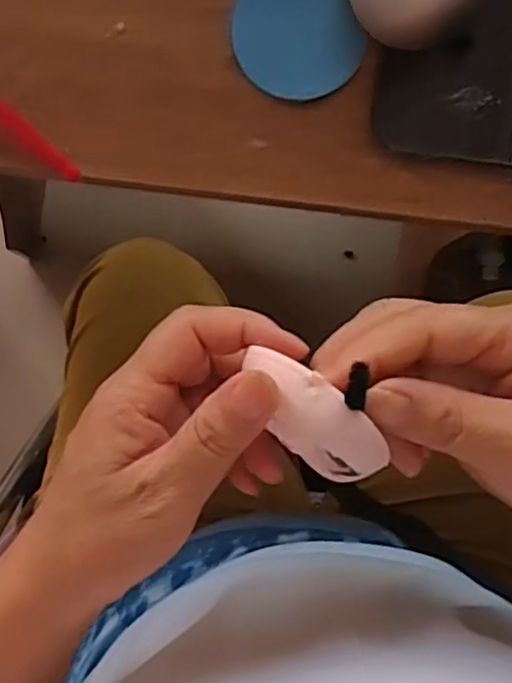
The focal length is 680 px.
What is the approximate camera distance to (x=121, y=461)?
0.745 ft

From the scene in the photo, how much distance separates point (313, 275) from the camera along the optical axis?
1047mm

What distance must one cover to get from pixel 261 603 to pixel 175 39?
253mm

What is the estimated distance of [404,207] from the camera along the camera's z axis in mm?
302

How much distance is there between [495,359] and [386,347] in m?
0.038

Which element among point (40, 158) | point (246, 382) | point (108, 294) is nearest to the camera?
point (246, 382)

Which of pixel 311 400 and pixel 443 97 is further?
pixel 443 97

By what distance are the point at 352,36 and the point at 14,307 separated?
2.661 ft

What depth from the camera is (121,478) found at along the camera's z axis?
0.740ft

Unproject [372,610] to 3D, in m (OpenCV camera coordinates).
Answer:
(0.049, 0.113, 0.289)

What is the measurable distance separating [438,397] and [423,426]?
0.011 meters

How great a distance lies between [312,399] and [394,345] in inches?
1.30

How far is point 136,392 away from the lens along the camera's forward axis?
9.19 inches

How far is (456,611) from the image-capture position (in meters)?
0.285

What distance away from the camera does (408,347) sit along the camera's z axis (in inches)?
9.00

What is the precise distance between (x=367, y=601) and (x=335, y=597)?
0.014 meters

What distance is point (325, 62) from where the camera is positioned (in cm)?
29.8

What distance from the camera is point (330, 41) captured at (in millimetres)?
299

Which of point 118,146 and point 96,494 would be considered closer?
point 96,494

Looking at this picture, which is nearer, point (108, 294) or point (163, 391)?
point (163, 391)

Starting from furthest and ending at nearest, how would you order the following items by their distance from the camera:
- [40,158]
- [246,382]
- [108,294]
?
1. [108,294]
2. [40,158]
3. [246,382]

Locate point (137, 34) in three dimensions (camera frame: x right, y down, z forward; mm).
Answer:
(-53, -136, 297)

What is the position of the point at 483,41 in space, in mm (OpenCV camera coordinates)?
(97, -129, 300)
